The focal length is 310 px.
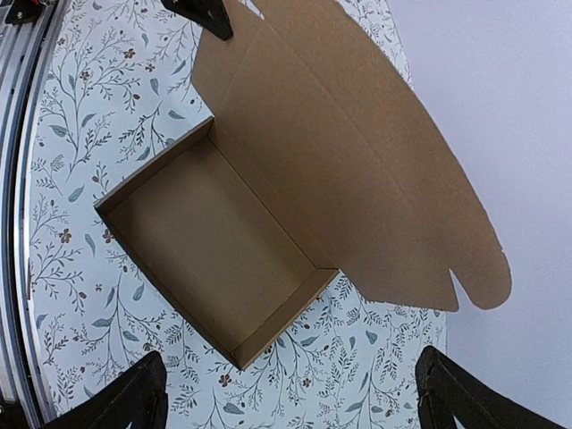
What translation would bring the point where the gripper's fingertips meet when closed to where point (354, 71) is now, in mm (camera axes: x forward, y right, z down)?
(74, 39, -137)

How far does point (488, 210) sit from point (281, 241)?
1.201ft

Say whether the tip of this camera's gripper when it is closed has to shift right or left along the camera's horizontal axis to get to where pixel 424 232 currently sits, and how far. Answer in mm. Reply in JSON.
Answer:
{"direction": "right", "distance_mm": 99}

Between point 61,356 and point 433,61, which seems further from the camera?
point 433,61

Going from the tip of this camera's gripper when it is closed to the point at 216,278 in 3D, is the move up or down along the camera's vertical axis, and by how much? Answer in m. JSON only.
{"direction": "down", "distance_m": 0.035}

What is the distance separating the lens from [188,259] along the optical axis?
382 mm

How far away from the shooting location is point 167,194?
384mm

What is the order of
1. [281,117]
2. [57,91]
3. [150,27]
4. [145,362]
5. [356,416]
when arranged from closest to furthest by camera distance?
[145,362] < [281,117] < [57,91] < [150,27] < [356,416]

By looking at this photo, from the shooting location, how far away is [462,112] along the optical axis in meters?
0.492

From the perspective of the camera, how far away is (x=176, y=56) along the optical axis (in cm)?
41.3

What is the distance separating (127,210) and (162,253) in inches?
2.88

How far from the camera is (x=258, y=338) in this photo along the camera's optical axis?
0.372 m

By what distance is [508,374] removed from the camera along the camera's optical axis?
0.391 metres

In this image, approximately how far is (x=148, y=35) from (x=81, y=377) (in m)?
0.518

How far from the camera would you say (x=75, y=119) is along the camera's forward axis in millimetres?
345

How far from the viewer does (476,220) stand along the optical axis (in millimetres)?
162

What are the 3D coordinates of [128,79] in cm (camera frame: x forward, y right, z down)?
(38.1, -23.6, -19.7)

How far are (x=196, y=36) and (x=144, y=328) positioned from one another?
1.477 ft

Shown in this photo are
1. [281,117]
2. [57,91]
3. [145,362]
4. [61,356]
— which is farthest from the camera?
[57,91]

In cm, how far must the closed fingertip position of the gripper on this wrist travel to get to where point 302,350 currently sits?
36.4

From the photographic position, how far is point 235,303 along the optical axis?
1.301ft

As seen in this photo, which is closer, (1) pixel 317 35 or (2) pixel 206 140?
(1) pixel 317 35

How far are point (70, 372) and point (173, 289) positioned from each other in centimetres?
19.7

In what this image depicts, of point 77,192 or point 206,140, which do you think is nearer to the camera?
point 77,192

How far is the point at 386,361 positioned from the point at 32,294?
0.563 meters

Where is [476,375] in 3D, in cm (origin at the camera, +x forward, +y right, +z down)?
(45.8, 37.0, 31.9)

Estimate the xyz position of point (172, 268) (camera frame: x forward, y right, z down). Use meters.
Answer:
(0.373, -0.149, 0.072)
